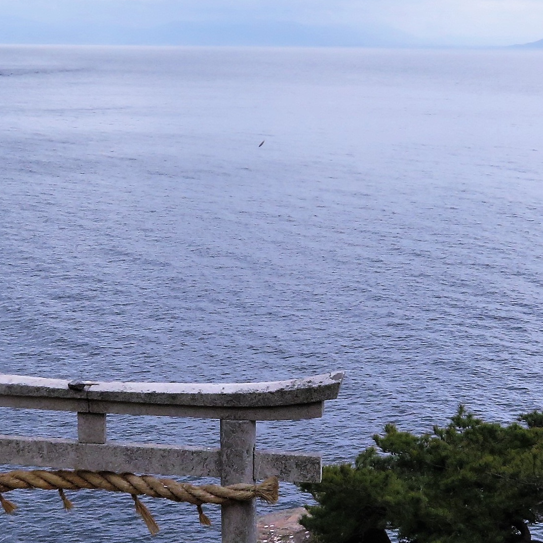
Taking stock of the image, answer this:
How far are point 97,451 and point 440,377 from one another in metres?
29.3

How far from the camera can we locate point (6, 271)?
169ft

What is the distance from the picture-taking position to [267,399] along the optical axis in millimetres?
10489

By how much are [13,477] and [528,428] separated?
29.7 ft

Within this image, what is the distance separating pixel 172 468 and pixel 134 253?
153ft

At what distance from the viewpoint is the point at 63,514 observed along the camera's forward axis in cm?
2872

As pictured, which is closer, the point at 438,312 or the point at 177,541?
the point at 177,541

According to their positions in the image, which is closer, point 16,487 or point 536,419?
point 16,487

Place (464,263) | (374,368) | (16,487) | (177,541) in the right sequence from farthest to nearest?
(464,263)
(374,368)
(177,541)
(16,487)

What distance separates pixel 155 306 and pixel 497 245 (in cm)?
2435

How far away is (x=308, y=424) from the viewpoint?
34.5 meters

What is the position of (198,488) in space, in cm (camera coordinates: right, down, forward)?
(-78, 232, 1045)

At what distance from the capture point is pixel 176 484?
34.9 ft

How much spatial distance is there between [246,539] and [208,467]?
94cm

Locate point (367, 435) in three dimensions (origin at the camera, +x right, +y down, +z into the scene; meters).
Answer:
(3.24, 5.57, 33.19)

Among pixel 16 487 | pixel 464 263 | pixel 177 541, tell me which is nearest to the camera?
pixel 16 487

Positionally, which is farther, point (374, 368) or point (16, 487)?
point (374, 368)

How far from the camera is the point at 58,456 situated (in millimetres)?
11018

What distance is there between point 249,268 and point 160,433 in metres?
22.5

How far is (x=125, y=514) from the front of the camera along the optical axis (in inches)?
1143

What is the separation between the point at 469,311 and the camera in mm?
47564

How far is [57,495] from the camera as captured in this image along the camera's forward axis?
100 ft

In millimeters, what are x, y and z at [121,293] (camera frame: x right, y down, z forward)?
(-7389, 1111, 48699)
